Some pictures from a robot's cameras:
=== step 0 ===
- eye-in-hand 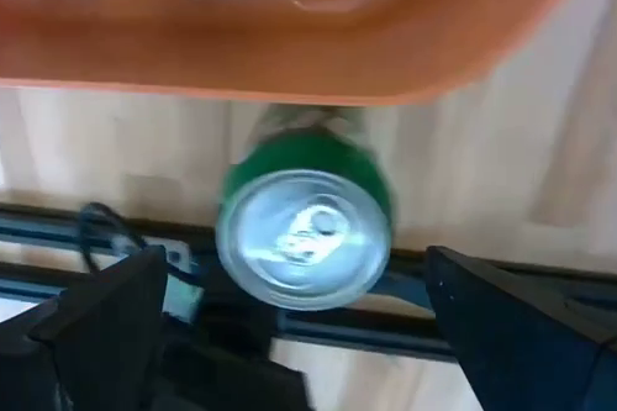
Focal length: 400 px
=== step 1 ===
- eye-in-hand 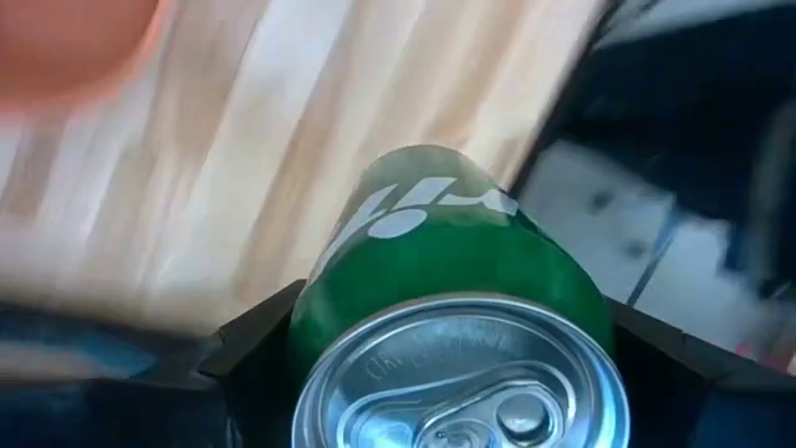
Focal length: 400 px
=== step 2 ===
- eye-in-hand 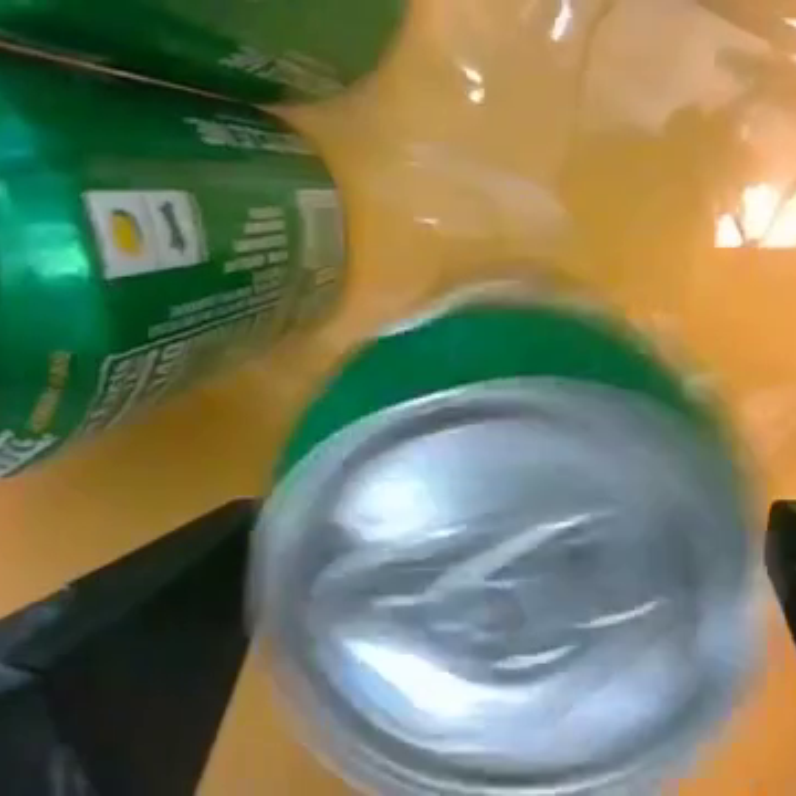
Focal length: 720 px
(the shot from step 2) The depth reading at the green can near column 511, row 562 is 3.5 in.
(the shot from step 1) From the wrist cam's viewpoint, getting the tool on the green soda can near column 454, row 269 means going up.
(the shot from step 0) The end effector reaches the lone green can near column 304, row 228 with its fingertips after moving 0.1 in right, 0.0 in up and 0.8 in forward.
